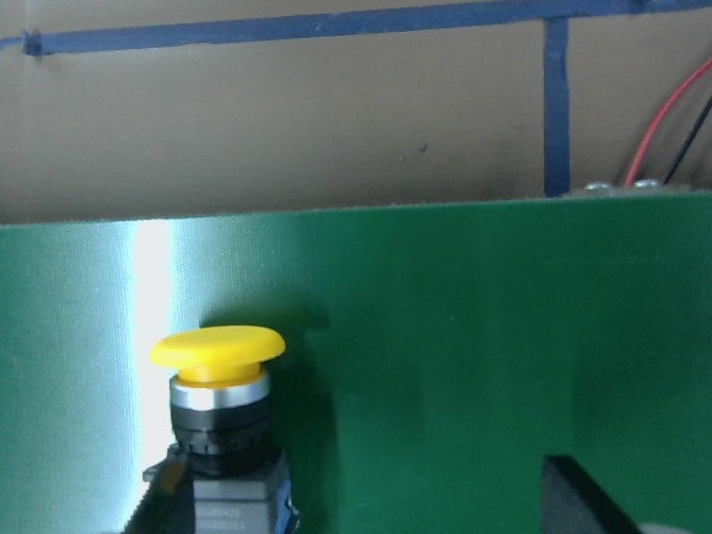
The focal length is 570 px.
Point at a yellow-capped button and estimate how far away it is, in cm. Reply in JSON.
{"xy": [211, 356], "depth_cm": 16.5}
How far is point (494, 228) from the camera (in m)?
0.174
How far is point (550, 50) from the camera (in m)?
0.241
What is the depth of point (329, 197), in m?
0.254
